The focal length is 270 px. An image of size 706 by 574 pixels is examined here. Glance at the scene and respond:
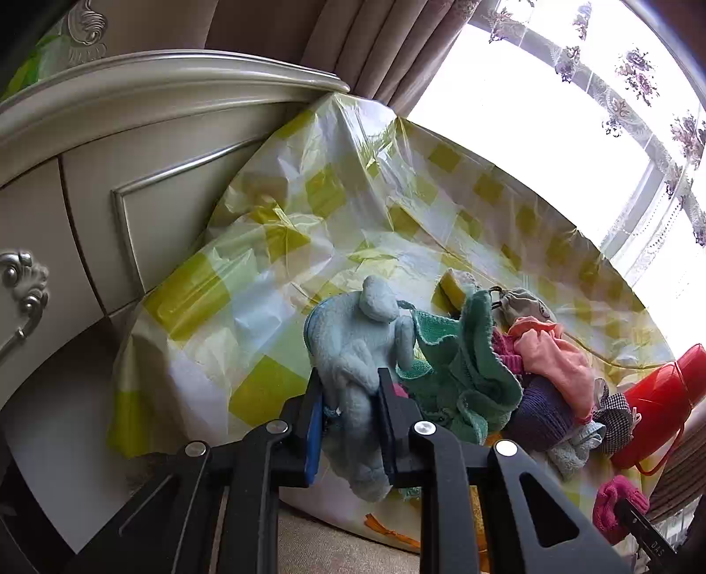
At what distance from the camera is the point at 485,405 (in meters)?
0.125

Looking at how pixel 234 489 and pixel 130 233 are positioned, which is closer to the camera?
pixel 234 489

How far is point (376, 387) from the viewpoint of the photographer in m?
0.101

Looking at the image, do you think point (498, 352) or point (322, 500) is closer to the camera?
point (322, 500)

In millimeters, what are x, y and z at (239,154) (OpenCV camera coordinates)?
(-108, -149, 225)

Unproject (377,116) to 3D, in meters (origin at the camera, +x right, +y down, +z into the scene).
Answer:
(0.047, -0.310, 0.370)

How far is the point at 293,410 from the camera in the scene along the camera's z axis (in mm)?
89

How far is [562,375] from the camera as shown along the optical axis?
19.0 cm

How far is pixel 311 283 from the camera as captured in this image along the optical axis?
10.74 inches

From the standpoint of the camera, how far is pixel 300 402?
94mm

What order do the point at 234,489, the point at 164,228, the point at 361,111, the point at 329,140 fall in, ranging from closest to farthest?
the point at 234,489 < the point at 164,228 < the point at 329,140 < the point at 361,111

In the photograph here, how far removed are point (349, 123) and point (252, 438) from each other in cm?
35.0

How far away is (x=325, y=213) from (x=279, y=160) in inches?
3.66

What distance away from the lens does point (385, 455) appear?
75mm

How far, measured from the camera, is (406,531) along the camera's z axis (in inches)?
5.30

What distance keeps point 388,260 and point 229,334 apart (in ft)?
0.757

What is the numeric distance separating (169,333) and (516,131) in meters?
0.729

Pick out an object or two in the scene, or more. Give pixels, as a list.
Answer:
- cream cabinet (88, 177)
- light blue plush pig (362, 349)
- green towel (459, 375)
